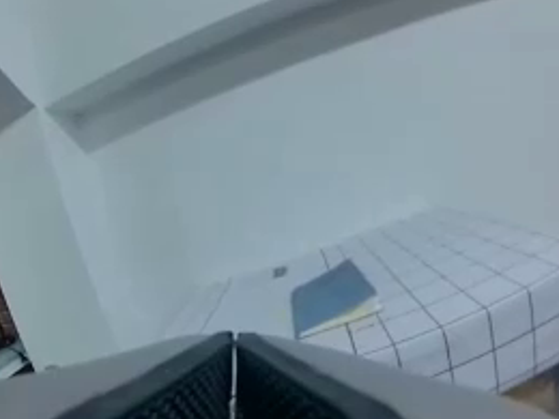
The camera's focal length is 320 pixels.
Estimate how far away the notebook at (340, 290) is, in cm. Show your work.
Actual span ≈ 15.0 cm
Edge pixels: (293, 309), (368, 280)
Span in the image = sqrt((368 - 293)^2 + (309 - 280)^2) = 80 px
Distance = focal length * actual span / span in the image = 320 * 15.0 / 80 = 60.0 cm
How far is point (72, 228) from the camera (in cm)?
88.3
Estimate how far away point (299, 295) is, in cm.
65.1
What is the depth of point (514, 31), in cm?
85.7
